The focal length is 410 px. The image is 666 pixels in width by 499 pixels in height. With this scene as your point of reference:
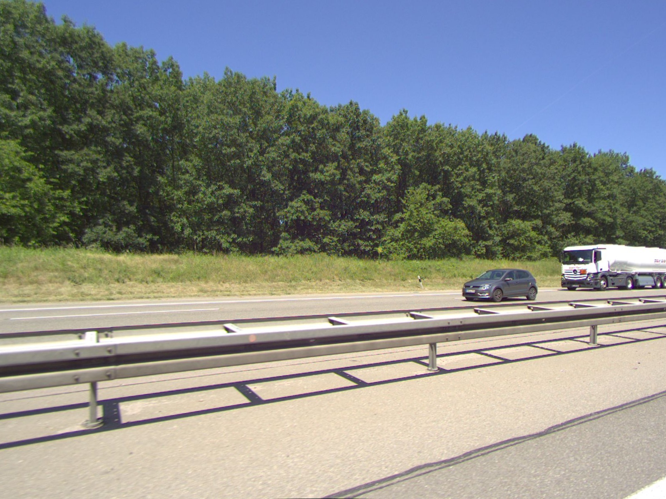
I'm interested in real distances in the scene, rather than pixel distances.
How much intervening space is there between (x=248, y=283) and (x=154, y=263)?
553 centimetres

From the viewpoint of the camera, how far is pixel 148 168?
3612cm

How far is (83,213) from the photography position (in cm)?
3636

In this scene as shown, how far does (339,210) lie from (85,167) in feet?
87.9

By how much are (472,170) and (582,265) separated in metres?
24.4

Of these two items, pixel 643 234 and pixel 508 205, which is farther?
pixel 643 234

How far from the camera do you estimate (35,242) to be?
1074 inches

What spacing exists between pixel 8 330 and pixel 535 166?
62739mm

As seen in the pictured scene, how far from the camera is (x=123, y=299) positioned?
59.1ft

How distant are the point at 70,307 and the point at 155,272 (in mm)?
9124

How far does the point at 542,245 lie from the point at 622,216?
25.7m

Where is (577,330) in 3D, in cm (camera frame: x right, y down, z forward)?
(518, 166, 875)

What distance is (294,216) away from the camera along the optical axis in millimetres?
44816

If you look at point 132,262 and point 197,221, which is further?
point 197,221

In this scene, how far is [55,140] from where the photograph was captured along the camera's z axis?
29967 mm

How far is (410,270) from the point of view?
3283cm

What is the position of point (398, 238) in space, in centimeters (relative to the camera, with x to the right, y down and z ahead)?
(746, -118, 4654)

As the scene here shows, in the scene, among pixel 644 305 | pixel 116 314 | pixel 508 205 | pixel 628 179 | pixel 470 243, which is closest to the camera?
pixel 644 305

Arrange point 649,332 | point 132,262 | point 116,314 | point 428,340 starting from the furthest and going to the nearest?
1. point 132,262
2. point 116,314
3. point 649,332
4. point 428,340

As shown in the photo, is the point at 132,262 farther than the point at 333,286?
No

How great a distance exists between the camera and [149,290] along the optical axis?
21540 mm

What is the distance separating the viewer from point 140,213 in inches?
1358

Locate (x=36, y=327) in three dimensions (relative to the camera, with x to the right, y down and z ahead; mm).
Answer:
(-6558, 1661, 8914)
